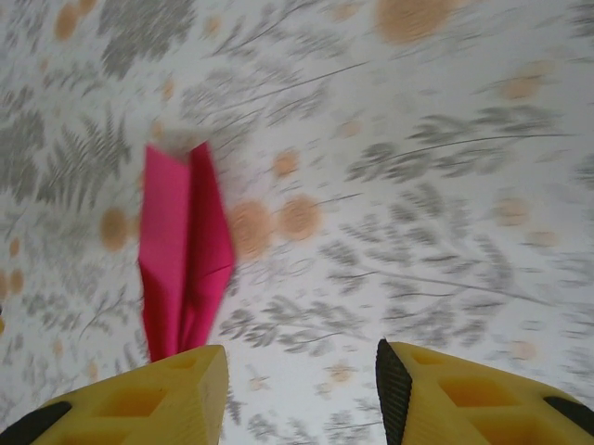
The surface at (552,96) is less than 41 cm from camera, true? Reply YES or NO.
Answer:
YES
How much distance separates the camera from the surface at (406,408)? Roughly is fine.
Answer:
About 7 cm
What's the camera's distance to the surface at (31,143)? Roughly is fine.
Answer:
About 40 cm
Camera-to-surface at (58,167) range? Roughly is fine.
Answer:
About 37 cm
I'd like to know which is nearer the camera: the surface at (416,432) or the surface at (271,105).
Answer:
The surface at (416,432)
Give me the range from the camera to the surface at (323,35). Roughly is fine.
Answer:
About 23 cm
